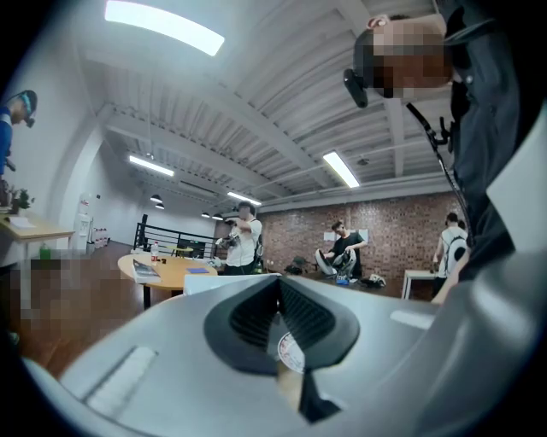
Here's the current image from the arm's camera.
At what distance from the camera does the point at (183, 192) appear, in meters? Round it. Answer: 4.32m
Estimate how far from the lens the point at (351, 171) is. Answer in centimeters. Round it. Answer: 174cm
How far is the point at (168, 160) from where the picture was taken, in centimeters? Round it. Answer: 287cm
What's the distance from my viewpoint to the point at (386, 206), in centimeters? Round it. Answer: 229cm
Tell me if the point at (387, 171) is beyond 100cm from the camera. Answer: yes
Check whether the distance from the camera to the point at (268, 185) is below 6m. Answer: yes
